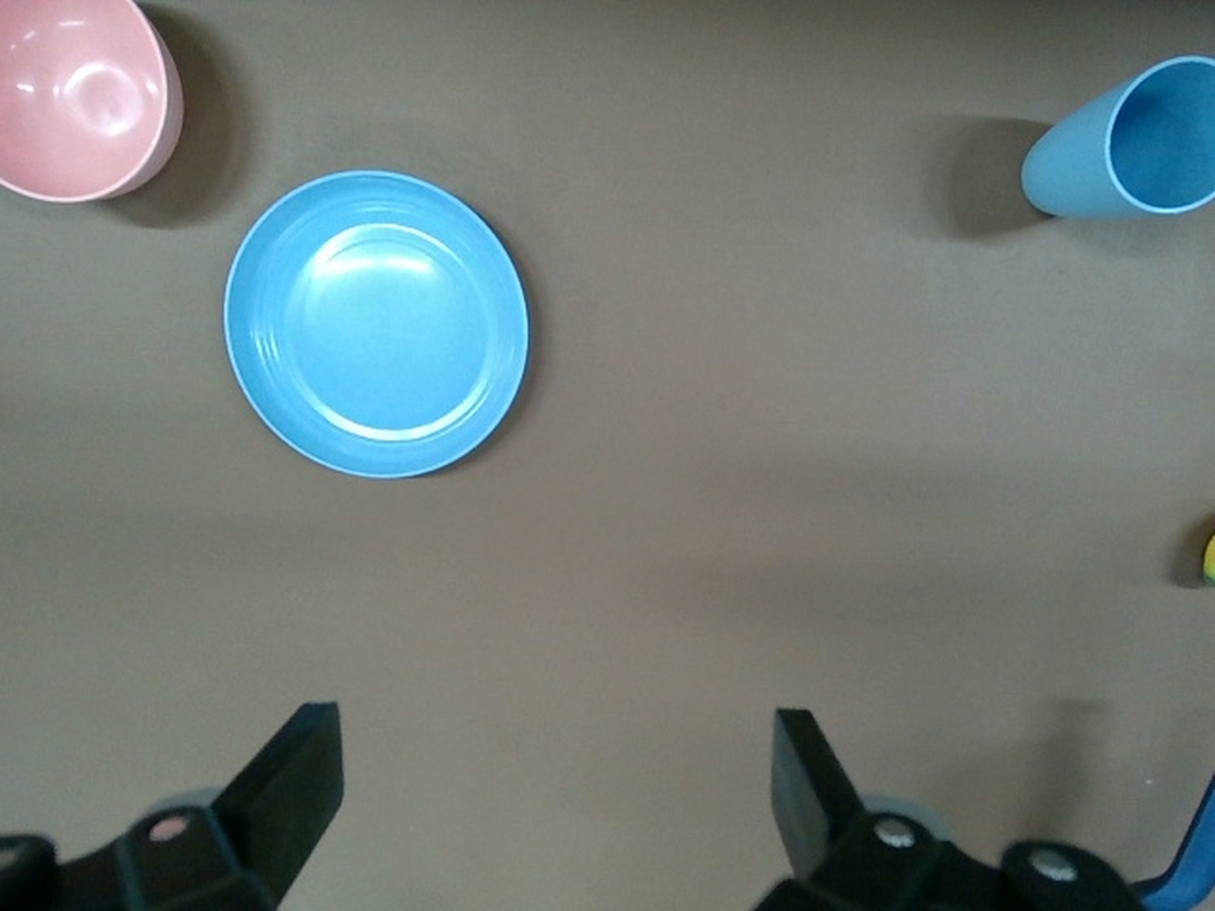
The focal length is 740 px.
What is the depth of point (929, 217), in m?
0.492
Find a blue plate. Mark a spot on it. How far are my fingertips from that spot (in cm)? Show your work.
Where the fingertips would meet: at (563, 725), depth ≈ 16.4 cm
Blue plate: at (374, 323), depth ≈ 49.8 cm
Ahead = object depth - fingertip depth = 49.8 - 16.4 = 33.4 cm
Right of the fingertips ≈ -15.0 cm
Down from the fingertips ≈ -15.1 cm
Distance = √(ahead² + right² + down²) = √(33.4² + (-15.0)² + (-15.1)²) = 39.6 cm
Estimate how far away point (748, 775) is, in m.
0.578
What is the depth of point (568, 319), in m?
0.504
